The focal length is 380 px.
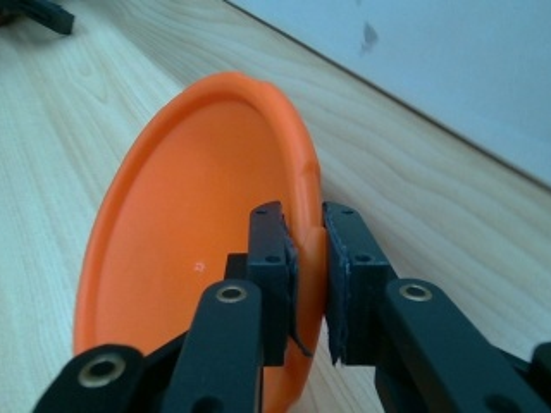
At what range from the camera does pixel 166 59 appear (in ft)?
0.99

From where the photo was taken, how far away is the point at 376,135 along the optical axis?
0.21m

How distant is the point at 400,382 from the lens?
68 millimetres

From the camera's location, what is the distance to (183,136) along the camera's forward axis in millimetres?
192

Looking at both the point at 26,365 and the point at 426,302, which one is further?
the point at 26,365

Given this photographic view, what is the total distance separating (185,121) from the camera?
19.0 centimetres

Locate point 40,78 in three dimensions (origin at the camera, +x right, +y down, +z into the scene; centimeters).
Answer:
(-20.5, -11.2, 32.2)

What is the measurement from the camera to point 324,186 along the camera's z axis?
20.2 centimetres

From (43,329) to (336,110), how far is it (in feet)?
0.66

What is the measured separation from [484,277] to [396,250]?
0.04m

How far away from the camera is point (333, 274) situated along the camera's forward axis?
0.08m

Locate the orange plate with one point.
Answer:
(191, 214)

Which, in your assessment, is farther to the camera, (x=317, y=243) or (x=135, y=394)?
(x=317, y=243)

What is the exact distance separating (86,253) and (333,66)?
0.19 m

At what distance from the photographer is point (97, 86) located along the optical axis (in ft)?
0.97

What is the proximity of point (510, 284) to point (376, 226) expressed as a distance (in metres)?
0.06

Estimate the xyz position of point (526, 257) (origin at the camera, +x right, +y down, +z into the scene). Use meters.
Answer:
(0.108, 0.022, 0.162)

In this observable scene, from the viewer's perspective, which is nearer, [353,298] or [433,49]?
[353,298]
